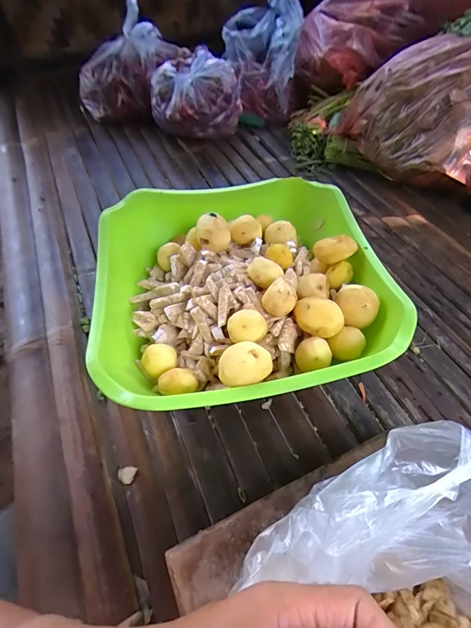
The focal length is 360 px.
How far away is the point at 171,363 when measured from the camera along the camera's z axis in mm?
323

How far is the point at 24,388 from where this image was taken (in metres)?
0.38

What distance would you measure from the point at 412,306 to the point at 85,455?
0.32m

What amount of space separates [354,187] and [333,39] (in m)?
0.25

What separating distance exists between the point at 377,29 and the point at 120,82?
45.9cm

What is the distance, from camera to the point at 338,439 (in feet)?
1.12

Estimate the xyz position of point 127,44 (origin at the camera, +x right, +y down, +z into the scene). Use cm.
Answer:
(-21.5, -53.7, 71.3)

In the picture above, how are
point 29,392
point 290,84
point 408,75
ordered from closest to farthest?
point 29,392 < point 408,75 < point 290,84

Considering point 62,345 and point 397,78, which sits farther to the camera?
point 397,78

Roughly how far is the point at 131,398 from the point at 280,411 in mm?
156

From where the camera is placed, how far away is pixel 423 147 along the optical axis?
497mm

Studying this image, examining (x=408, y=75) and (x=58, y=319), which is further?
(x=408, y=75)

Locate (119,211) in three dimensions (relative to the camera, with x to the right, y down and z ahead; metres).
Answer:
(-0.131, -0.116, 0.406)

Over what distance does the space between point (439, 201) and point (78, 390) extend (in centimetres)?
57.1

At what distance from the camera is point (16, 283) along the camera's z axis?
478mm

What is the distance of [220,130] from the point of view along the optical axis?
26.33 inches

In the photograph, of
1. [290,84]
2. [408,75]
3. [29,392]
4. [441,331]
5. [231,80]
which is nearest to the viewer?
[29,392]

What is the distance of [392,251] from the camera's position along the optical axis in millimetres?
500

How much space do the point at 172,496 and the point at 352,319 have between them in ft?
0.74

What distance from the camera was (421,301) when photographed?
0.44 metres

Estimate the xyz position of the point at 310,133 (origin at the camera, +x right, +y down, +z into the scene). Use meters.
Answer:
(0.132, -0.315, 0.627)

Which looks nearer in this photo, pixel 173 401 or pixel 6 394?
pixel 173 401

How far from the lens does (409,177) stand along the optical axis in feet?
1.76
